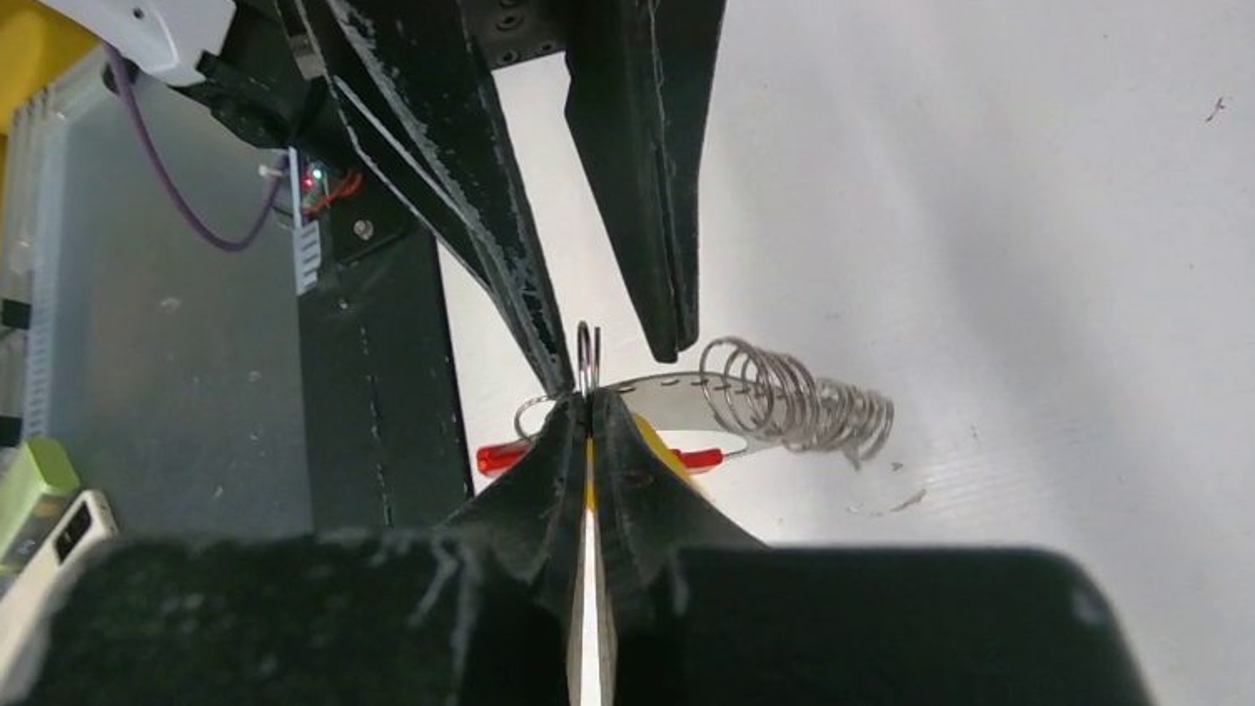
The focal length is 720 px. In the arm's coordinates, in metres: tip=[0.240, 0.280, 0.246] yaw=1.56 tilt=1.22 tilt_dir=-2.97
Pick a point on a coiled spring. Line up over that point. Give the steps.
Coiled spring: at (833, 428)
Where the gripper would land: (814, 481)
Error right in the picture ~ 0.012 m
Error up in the picture ~ 0.024 m
Picture right, in the arm's axes = (cos(yaw), sin(yaw)) = (cos(1.56), sin(1.56)) = (0.011, 1.000)
Picture up, in the arm's axes = (-sin(yaw), cos(yaw)) = (-1.000, 0.011)
Move = error right * picture right + error up * picture up = 0.012 * (0.011, 1.000) + 0.024 * (-1.000, 0.011) = (-0.024, 0.012) m
New position = tip + move = (0.240, 0.280) + (-0.024, 0.012) = (0.216, 0.292) m
Distance to move = sqrt((-0.024)**2 + 0.012**2) = 0.027 m
Lined up before moving (within 0.02 m)? 0.027 >= 0.02, so no
